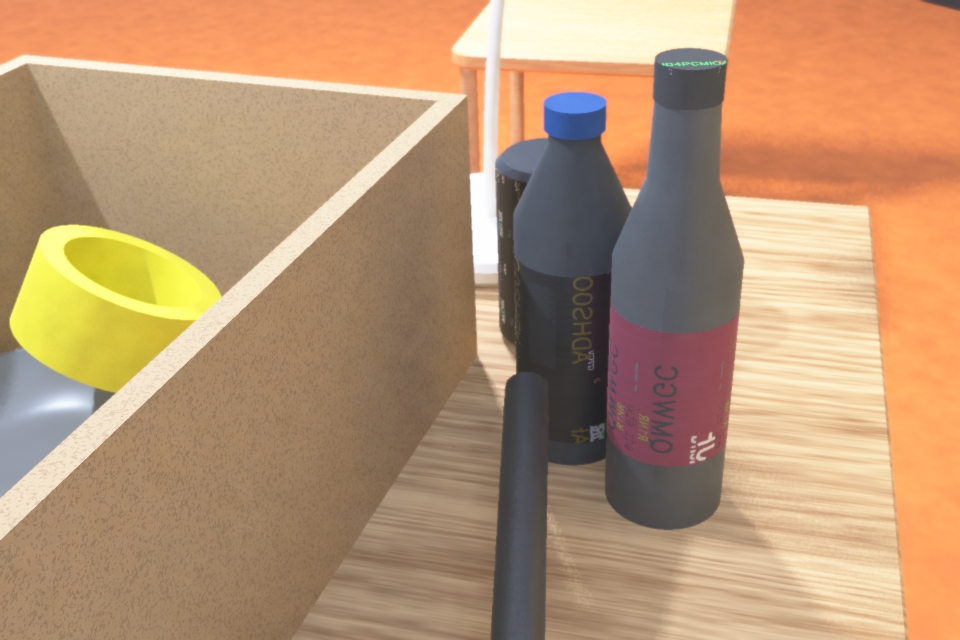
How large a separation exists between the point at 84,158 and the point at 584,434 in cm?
37.1

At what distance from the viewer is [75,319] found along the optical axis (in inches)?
22.12

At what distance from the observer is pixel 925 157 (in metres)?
2.51

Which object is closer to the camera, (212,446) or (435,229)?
(212,446)

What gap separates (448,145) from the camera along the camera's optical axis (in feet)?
1.97

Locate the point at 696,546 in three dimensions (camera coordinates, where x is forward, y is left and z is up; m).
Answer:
(0.546, -0.106, -0.111)

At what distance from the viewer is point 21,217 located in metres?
0.71

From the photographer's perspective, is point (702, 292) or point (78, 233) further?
point (78, 233)

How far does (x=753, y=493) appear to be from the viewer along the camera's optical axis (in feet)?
1.90

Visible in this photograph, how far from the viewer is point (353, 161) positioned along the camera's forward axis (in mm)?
647

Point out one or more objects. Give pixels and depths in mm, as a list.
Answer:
- bottle [569,274]: 544 mm

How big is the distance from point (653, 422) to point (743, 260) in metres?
0.09

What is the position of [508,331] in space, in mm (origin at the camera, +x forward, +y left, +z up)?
(703, -18, -7)

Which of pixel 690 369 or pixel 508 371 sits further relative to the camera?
pixel 508 371

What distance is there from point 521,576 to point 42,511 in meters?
0.20

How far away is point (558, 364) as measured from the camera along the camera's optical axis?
0.57 metres

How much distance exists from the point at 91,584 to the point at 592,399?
0.968 feet

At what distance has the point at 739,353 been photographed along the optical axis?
0.69 meters
